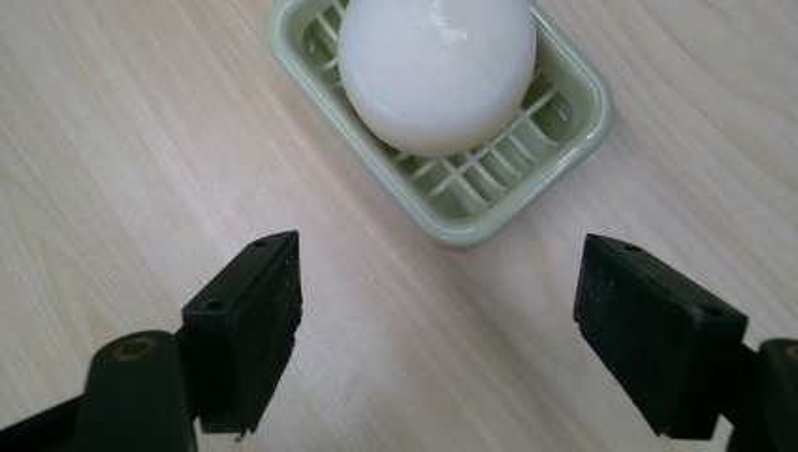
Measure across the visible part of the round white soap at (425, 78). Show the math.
Actual size ≈ 6.0 cm
Edges: (341, 78), (529, 78)
Size in the image = 529 - 341 = 188 px
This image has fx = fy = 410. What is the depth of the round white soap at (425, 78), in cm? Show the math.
Depth = focal length × actual size / size in the image = 410 × 6.0 / 188 = 13.1 cm
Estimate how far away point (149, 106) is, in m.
0.192
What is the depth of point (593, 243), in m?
0.092
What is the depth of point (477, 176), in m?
0.166
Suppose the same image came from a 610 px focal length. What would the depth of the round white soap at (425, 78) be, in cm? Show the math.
Depth = focal length × actual size / size in the image = 610 × 6.0 / 188 = 19.5 cm
